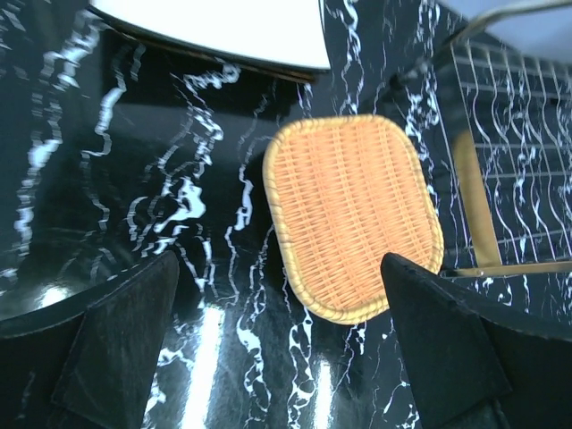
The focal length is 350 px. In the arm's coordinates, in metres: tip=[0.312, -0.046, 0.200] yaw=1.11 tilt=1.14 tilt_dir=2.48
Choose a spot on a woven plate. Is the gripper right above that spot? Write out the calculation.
Woven plate: pixel (350, 201)
Going straight down, the gripper lands at: (201, 281)
Offset right in the image ≈ 0.148 m
Offset up in the image ≈ 0.088 m
Image right, in the arm's axes = (cos(yaw), sin(yaw)) = (cos(1.11), sin(1.11)) = (0.445, 0.896)
Image up, in the arm's axes = (-sin(yaw), cos(yaw)) = (-0.896, 0.445)
Move = offset right × image right + offset up × image up = 0.148 × (0.445, 0.896) + 0.088 × (-0.896, 0.445) = (-0.013, 0.172) m
Goal = tip + move = (0.312, -0.046) + (-0.013, 0.172) = (0.299, 0.126) m
Distance to move = √((-0.013)² + 0.172²) = 0.172 m
Lined up (within 0.02 m)? 0.172 ≥ 0.02, so no
